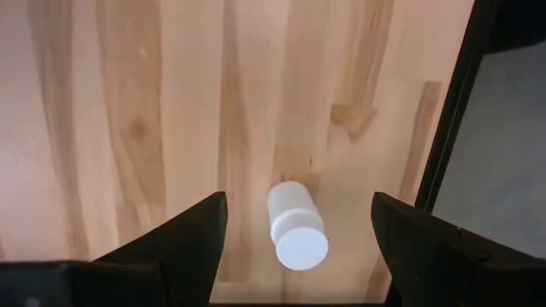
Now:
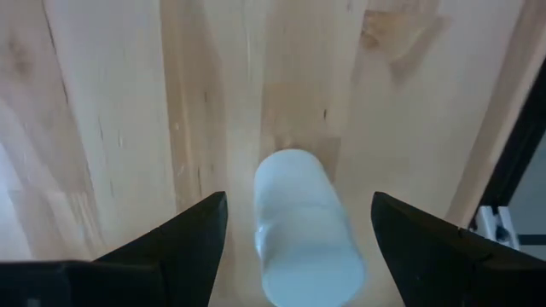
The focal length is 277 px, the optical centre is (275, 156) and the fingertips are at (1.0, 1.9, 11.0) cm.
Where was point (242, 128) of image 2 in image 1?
[261, 167]
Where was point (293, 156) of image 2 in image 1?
[291, 185]
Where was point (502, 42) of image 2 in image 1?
[413, 121]
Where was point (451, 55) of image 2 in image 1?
[384, 128]
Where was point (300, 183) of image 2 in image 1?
[296, 201]
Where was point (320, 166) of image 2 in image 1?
[308, 192]
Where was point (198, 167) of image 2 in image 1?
[233, 190]
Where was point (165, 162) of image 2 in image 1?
[213, 186]
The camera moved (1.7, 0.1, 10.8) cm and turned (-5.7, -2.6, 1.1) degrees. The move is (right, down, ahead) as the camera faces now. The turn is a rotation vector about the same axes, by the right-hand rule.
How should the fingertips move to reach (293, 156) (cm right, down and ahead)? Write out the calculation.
Same point in image 1: (291, 185)
Lens distortion: small, but the point shifts too little to triangulate reliably
Depth: about 16.2 cm
Right of the camera = (x - centre x) * depth / focal length = (293 - 275) * 16.2 / 277 = 1.1 cm
Down from the camera = (y - centre y) * depth / focal length = (156 - 156) * 16.2 / 277 = 0.0 cm
Offset = (right, down, depth) - fingertips = (1.1, 0.0, 16.2) - (1.0, 1.9, 11.0) = (0.1, -1.9, 5.2) cm
Between the fingers? no
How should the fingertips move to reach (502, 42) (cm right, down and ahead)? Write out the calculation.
Same point in image 1: (413, 121)
Lens distortion: small
With the camera's turn undone = (413, 121) rotated by (5.7, 2.6, -1.1) degrees = (431, 88)
Shift in x = 431 - 502 = -71 px
Pixels from centre = 431 - 275 = 156 px
Depth = (focal length * move right - pixels from centre * move ahead) / shift = (277 * 1.7 - 156 * 10.8) / (-71) = (470.9 - 1684.8) / (-71) = -1213.9 / (-71) = 17.1 cm
Right of the camera: about 14.3 cm
Down from the camera: about -7.1 cm
Offset = (right, down, depth) - fingertips = (14.3, -7.1, 17.1) - (1.0, 1.9, 11.0) = (13.3, -9.0, 6.1) cm
Between the fingers? no
